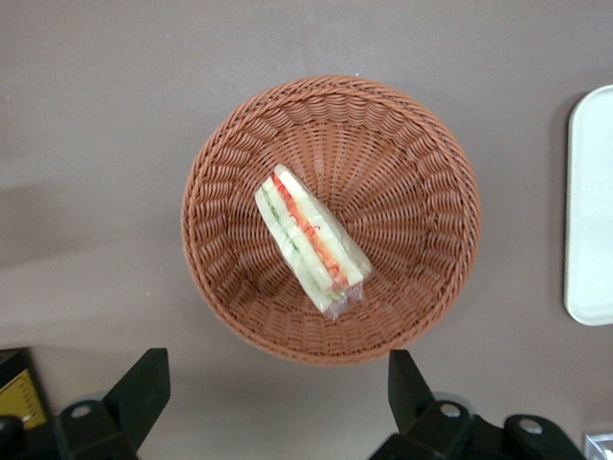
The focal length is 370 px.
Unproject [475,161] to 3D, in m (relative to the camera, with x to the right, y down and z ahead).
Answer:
(0.182, -0.074, 0.398)

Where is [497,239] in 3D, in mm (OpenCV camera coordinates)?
(215, 10, 418)

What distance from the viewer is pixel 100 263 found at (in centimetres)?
43.9

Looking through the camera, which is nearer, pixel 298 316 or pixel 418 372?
pixel 418 372

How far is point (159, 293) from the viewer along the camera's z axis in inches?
17.59

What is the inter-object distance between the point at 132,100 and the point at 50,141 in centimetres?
10.4

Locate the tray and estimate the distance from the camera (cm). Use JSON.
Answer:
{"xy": [591, 205], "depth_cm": 40.5}

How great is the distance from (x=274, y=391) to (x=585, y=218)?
419 mm

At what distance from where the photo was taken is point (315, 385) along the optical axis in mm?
473

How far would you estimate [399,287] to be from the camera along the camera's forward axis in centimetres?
42.1

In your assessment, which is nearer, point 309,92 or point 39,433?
point 39,433

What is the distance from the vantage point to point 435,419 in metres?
0.099

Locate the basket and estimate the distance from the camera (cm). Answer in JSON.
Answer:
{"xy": [412, 191], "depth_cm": 39.1}

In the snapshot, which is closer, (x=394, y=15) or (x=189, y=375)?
(x=394, y=15)

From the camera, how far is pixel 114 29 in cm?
37.6

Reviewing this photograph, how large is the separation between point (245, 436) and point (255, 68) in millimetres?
456

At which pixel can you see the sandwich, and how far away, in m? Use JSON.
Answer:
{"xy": [313, 240], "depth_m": 0.324}

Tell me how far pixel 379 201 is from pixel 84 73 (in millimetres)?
334

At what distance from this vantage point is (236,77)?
384 millimetres

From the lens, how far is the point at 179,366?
1.545ft
